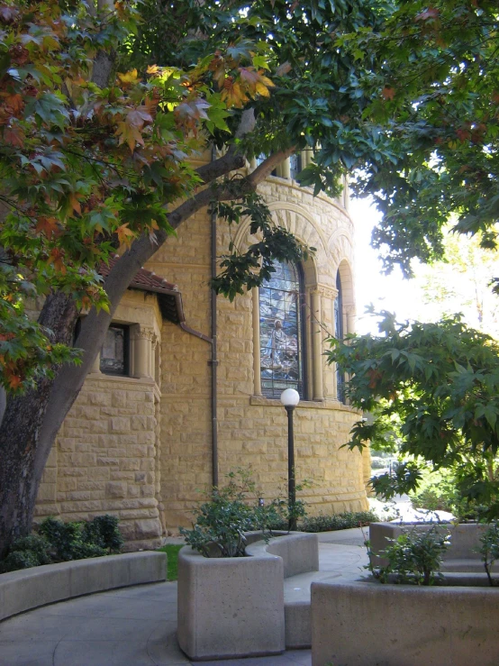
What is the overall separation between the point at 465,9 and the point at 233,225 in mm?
11482

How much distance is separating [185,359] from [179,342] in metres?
0.37

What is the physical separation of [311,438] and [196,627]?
37.8 feet

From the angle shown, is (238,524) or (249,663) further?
(238,524)

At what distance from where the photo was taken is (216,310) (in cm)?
1617

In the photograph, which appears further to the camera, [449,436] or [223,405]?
[223,405]

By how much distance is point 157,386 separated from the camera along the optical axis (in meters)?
14.8

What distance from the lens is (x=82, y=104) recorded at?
5820 millimetres

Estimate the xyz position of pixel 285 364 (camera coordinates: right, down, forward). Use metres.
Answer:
(0.90, 0.77, 17.97)

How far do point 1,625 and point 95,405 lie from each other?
5535 millimetres

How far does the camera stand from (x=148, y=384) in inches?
527

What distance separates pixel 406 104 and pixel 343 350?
2734mm

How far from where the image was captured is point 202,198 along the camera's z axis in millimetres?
10562

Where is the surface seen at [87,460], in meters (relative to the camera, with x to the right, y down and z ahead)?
(-2.70, 2.14, 12.23)

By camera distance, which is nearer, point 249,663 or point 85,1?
point 249,663

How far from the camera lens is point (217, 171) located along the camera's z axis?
10.6 metres

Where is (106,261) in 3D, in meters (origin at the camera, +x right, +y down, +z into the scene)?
(-1.19, -0.59, 6.12)

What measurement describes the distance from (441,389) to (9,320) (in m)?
3.14

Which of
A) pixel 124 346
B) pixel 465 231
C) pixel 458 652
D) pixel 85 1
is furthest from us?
pixel 124 346

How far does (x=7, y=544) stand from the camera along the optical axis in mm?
9273

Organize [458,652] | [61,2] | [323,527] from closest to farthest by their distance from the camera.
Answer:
1. [458,652]
2. [61,2]
3. [323,527]

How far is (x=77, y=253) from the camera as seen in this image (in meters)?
5.46

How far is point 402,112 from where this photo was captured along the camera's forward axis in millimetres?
7609
